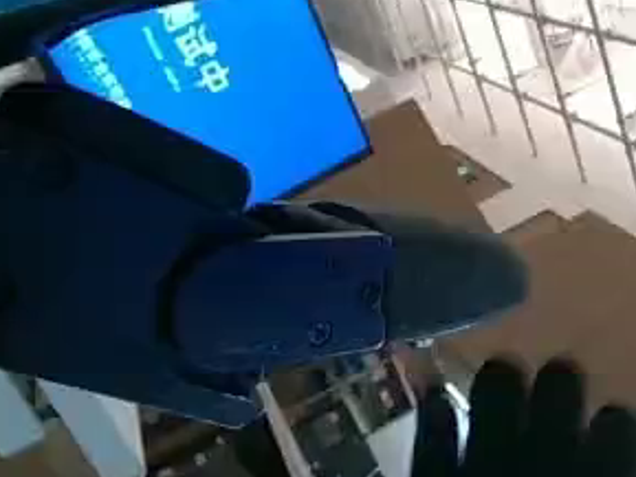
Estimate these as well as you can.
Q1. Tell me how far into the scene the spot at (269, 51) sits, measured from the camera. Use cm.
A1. 111.1 cm.

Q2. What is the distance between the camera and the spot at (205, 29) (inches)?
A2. 42.0 in.

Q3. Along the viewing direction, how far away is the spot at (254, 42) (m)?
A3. 1.098 m.

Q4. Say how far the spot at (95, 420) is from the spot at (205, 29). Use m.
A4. 0.476 m.

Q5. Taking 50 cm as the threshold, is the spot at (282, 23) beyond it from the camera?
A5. Yes.

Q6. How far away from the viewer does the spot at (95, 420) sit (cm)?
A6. 99.7 cm.

